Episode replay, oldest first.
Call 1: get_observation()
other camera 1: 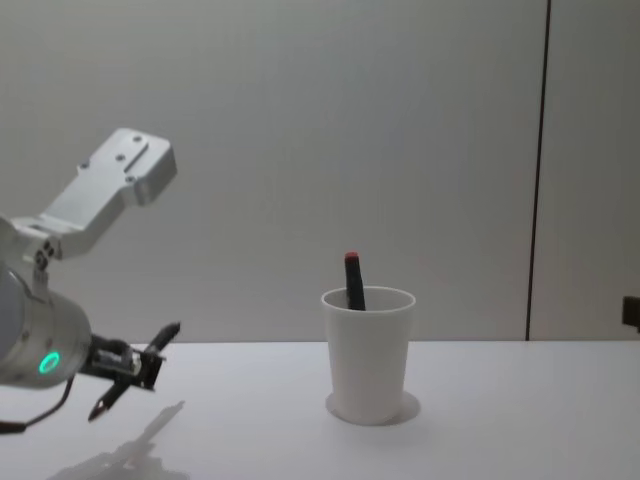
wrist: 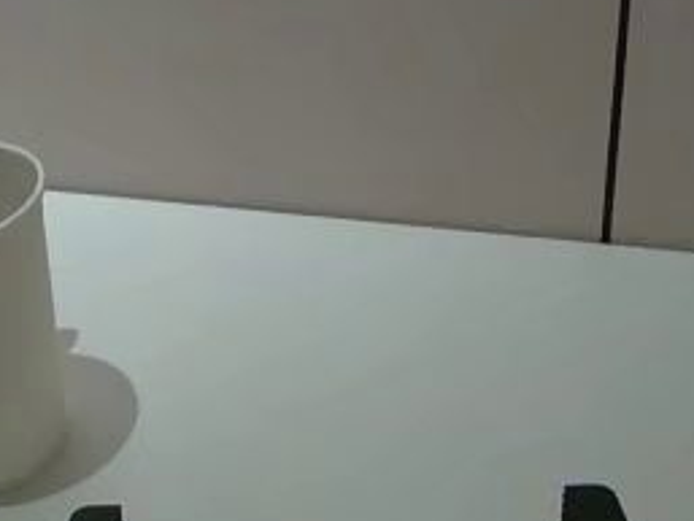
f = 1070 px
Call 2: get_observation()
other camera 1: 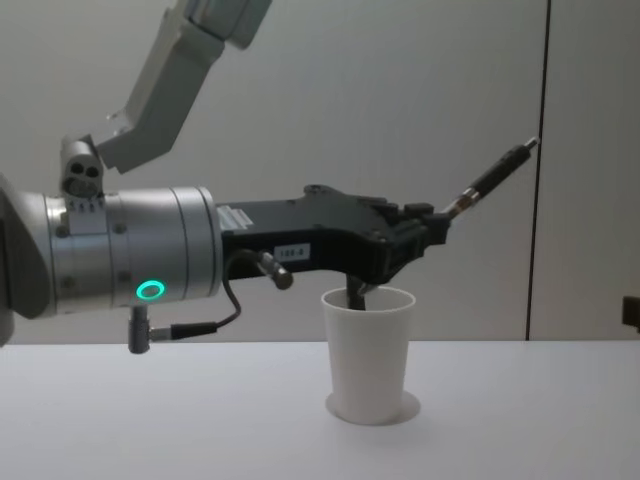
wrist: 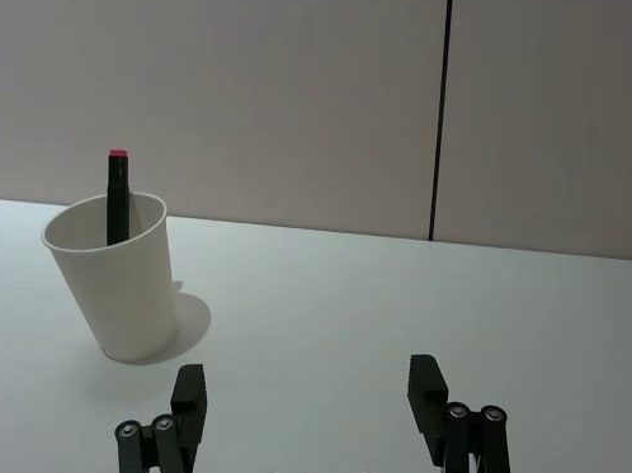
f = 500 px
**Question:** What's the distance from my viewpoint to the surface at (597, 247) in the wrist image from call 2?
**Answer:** approx. 19.5 in

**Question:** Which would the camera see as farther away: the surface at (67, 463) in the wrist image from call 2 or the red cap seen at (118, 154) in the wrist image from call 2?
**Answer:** the red cap seen at (118, 154) in the wrist image from call 2

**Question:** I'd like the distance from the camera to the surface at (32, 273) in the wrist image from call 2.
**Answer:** approx. 19.8 in

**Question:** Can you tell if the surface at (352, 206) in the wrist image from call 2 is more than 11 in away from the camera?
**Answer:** yes

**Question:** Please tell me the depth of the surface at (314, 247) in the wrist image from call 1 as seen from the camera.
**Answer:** approx. 21.3 in

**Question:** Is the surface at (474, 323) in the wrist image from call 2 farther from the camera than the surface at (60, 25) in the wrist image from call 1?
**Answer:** no

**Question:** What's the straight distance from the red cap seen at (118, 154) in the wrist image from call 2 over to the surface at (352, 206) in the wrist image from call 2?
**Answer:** approx. 9.7 in

